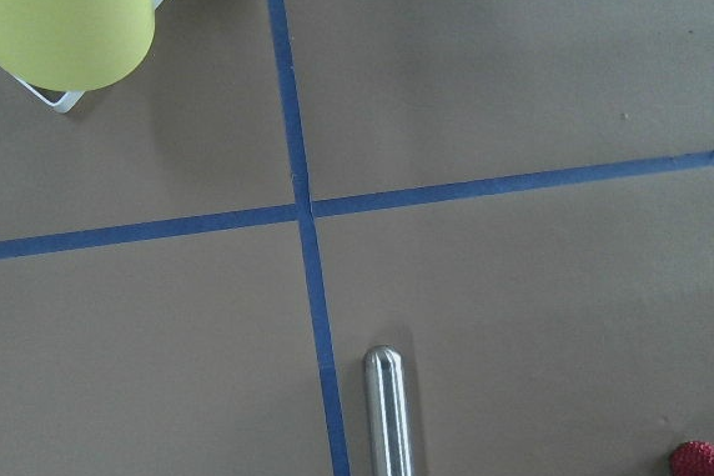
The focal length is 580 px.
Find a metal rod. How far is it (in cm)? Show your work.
Pixel: (393, 469)
Endpoints: (373, 466), (412, 463)
Size in pixels = √((412 − 373)² + (466 − 463)²) = 39 px
Physical size ≈ 2.2 cm
Distance from the camera = focal length × physical size / size in pixels = 580 × 2.2 / 39 = 32.7 cm
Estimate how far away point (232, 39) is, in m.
0.333
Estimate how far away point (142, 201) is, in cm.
32.8
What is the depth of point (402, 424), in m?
0.332
